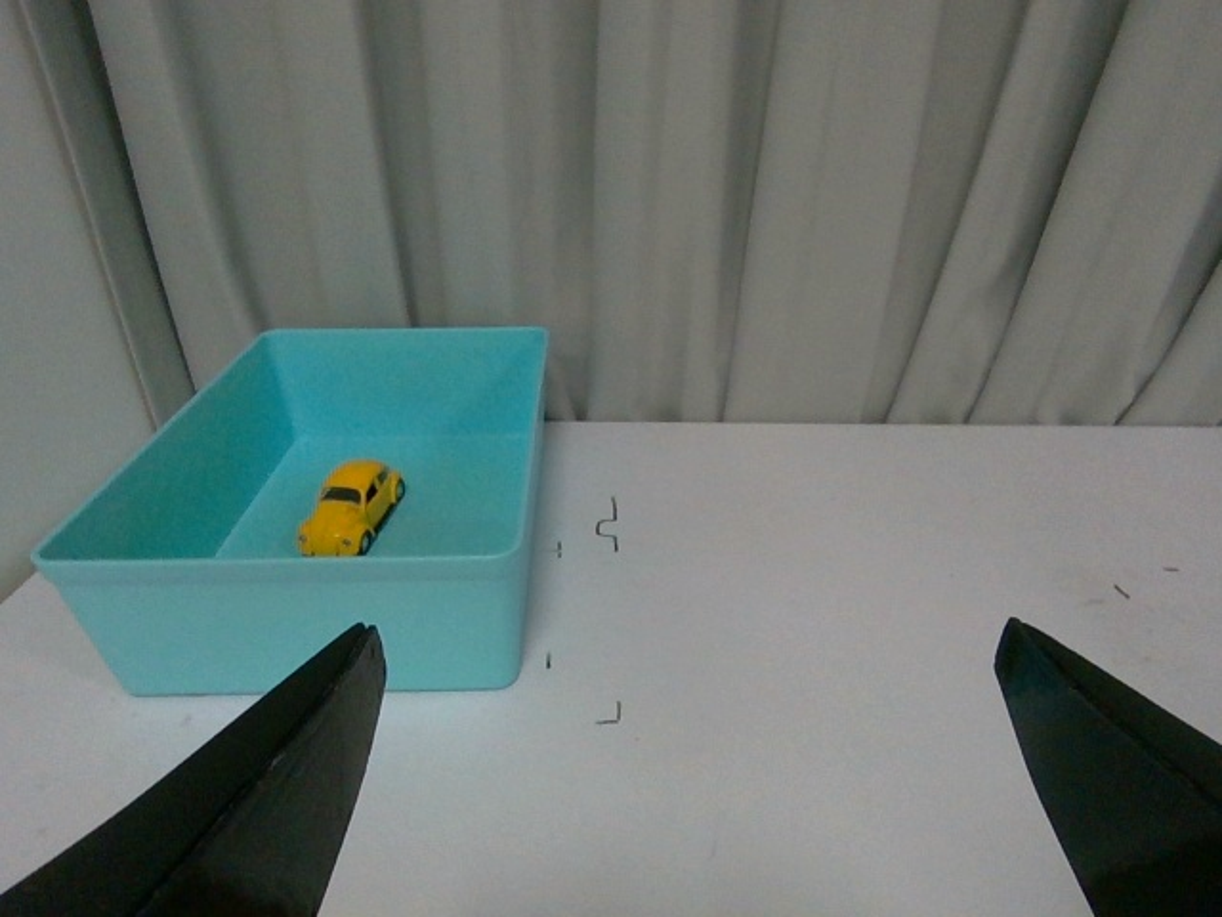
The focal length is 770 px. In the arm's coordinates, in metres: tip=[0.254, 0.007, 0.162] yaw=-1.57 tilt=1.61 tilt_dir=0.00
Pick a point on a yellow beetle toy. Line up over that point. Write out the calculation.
Yellow beetle toy: at (354, 505)
Where the gripper would land: below the picture
Error right in the picture ~ -0.171 m
Error up in the picture ~ 0.354 m
Picture right, in the arm's axes = (cos(yaw), sin(yaw)) = (cos(-1.57), sin(-1.57)) = (0.001, -1.000)
Picture up, in the arm's axes = (-sin(yaw), cos(yaw)) = (1.000, 0.001)
Move = error right * picture right + error up * picture up = -0.171 * (0.001, -1.000) + 0.354 * (1.000, 0.001) = (0.354, 0.171) m
Target = tip + move = (0.254, 0.007) + (0.354, 0.171) = (0.608, 0.178) m
Distance to move = sqrt(0.354**2 + 0.171**2) = 0.393 m
Already lined up (within 0.02 m)? 0.393 >= 0.02, so no
